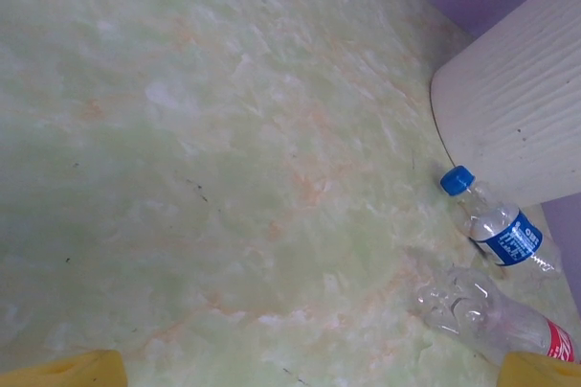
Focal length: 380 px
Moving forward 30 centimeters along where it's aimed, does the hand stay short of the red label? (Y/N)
N
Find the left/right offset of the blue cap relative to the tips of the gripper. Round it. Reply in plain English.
The left/right displacement of the blue cap relative to the tool tip is 15 centimeters right.
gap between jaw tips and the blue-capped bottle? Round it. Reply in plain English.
The separation between the fingertips and the blue-capped bottle measures 35 centimeters.
